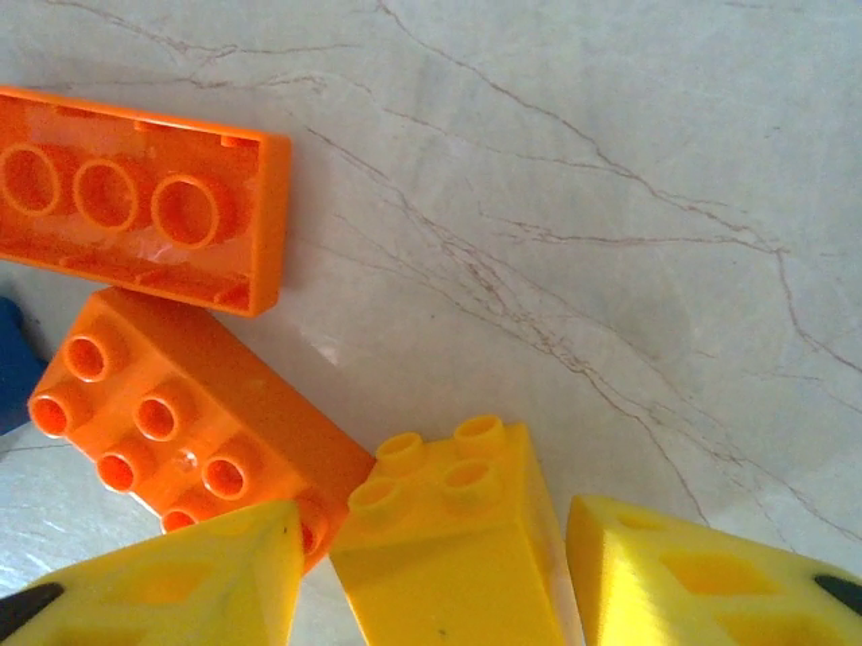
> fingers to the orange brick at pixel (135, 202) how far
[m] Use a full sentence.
The orange brick at pixel (135, 202) is located 0.077 m from the end effector's fingertips.
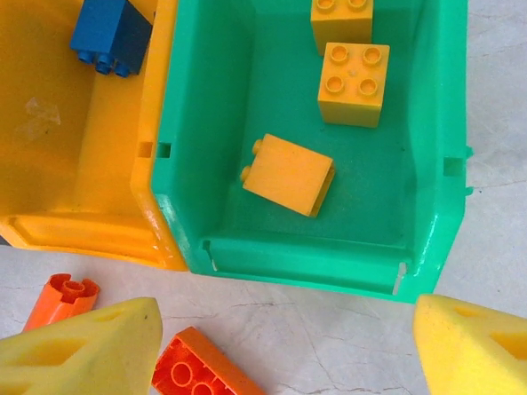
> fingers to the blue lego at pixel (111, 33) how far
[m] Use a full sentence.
The blue lego at pixel (111, 33) is located 0.210 m from the end effector's fingertips.
